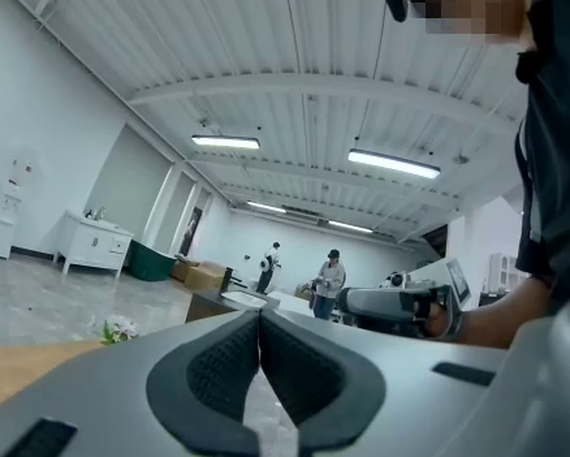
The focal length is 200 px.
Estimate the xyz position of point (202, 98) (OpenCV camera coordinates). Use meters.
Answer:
(-1.108, -1.818, 2.240)

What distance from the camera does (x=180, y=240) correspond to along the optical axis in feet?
14.91

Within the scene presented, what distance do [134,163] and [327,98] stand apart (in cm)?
338.4

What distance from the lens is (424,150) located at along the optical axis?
2.25 m

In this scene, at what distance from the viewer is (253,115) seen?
96.86 inches

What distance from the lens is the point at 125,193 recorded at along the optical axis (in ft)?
9.28

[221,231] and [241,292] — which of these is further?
[221,231]

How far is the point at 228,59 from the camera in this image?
5.172ft

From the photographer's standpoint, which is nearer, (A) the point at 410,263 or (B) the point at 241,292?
(B) the point at 241,292

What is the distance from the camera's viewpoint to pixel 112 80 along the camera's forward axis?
172.1cm

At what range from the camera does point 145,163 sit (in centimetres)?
309.1

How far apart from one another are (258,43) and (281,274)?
182.79 inches

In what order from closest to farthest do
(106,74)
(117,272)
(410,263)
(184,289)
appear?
(106,74)
(117,272)
(184,289)
(410,263)

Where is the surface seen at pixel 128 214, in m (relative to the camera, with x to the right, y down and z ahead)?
(-2.938, -0.242, 2.999)

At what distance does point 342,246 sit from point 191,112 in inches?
178.11

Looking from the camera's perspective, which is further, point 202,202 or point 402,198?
point 202,202

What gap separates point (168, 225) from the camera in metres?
4.21

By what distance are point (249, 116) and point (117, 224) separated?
300.2cm

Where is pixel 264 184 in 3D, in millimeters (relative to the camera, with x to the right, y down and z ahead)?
(-490, -1103, 4764)

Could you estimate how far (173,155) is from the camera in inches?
146.59

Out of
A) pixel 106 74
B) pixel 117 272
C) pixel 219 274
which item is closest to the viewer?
pixel 106 74

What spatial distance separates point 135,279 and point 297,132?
143.39 inches

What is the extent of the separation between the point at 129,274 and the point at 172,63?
138.69 inches
